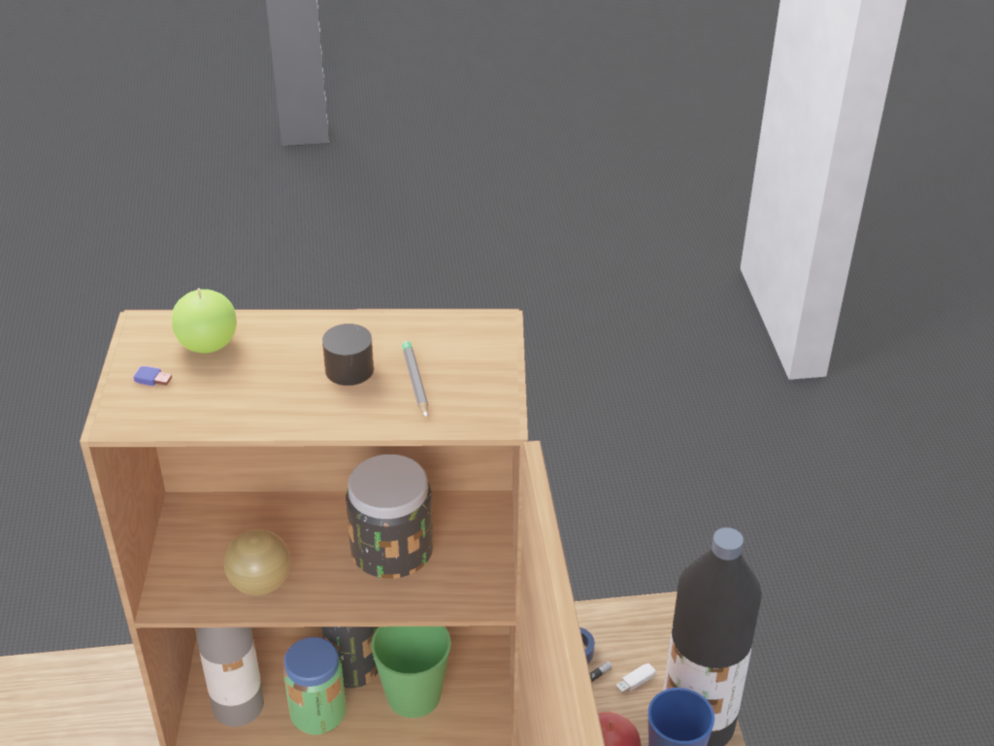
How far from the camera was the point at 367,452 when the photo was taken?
4.884 feet

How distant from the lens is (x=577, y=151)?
12.236 ft

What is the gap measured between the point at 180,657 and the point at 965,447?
184.9 centimetres

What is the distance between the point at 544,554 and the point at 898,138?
9.712ft

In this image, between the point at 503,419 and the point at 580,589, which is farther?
the point at 580,589

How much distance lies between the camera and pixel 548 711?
119.3cm

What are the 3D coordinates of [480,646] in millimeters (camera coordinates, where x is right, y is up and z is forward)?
(-19, -332, 1679)

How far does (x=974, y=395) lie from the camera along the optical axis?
9.788ft

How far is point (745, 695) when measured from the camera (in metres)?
2.39

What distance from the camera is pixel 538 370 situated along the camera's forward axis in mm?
3038

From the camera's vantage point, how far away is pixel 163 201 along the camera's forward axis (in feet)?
11.59

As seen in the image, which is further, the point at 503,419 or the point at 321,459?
the point at 321,459

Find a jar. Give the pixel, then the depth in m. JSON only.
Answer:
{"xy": [314, 686], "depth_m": 1.521}

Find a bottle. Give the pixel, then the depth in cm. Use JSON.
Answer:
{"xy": [231, 673], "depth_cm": 152.7}

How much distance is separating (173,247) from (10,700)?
6.242ft

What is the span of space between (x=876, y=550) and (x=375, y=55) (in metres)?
2.25

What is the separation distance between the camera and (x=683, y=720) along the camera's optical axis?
1.53 m

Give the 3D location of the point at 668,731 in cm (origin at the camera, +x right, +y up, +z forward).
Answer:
(19.1, -40.0, 154.2)

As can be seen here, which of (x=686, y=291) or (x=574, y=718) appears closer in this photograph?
(x=574, y=718)
